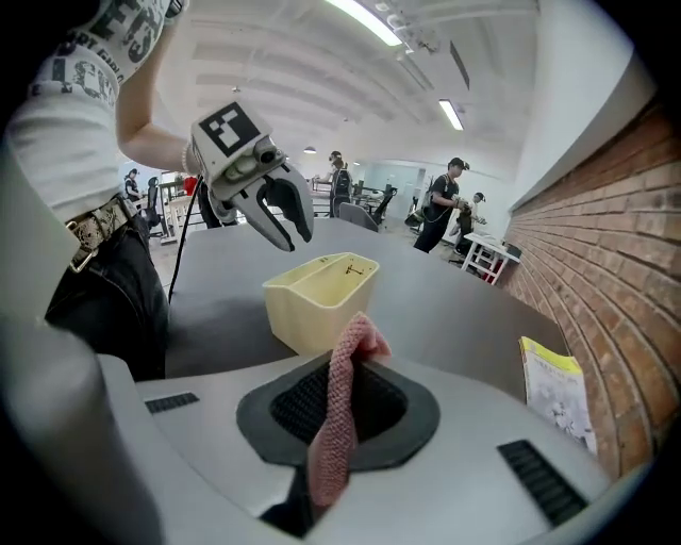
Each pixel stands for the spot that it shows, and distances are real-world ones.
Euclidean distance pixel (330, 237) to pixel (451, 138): 532.5 cm
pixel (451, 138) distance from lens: 318.7 cm
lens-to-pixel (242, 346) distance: 18.2 cm
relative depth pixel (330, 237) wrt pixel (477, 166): -242.7 cm
